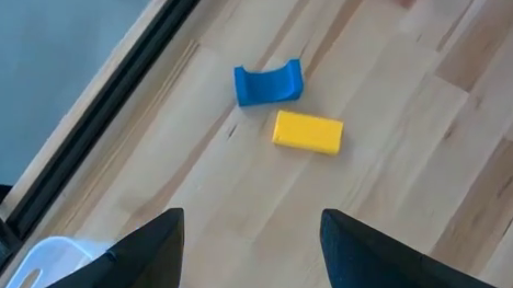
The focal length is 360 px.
Prompt: In the camera image, which side of the yellow block seen at (307, 133), left or right, is the one farther from the gripper?
Response: Right

Prompt: If the photo is revealed on screen with an upward wipe, which of the yellow block seen at (307, 133) or the curved blue block seen at (275, 85) shows up first?
Response: The yellow block

